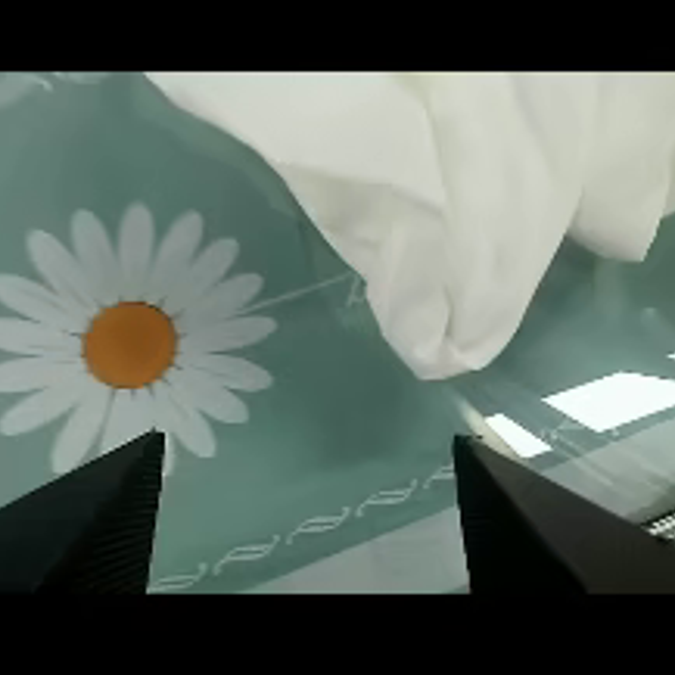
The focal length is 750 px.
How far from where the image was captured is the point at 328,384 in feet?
1.106

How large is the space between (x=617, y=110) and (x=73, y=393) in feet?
0.894

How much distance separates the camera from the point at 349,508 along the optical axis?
355 mm

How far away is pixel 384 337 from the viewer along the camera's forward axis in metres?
0.342

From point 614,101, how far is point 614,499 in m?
0.203

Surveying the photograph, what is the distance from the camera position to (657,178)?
36.2 cm

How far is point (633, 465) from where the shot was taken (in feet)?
1.309

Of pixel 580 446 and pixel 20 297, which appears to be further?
pixel 580 446

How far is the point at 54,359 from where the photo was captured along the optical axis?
0.983 ft

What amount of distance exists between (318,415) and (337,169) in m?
0.109

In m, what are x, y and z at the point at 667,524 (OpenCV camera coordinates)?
(0.176, 0.100, 0.404)

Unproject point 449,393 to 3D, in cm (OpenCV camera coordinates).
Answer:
(5.3, 2.7, 35.8)

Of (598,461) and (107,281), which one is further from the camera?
(598,461)

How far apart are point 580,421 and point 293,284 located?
0.168 meters

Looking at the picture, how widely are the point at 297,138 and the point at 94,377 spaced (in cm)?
13.0

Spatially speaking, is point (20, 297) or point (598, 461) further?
point (598, 461)

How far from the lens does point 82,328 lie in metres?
0.301

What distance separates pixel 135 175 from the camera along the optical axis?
0.979 feet

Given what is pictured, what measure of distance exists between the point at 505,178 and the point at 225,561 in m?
0.216

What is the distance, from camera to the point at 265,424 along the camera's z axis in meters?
0.333

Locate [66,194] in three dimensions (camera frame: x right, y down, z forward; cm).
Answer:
(-10.7, -5.6, 29.2)
